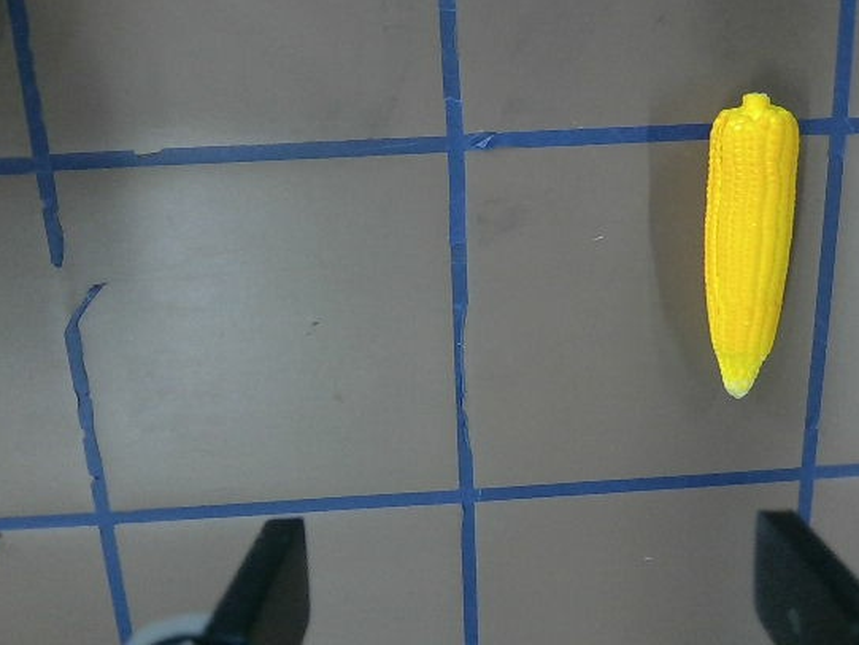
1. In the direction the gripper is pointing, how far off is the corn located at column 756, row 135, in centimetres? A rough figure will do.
26 cm
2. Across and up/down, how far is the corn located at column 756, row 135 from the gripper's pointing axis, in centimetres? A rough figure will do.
right by 14 cm; up by 10 cm
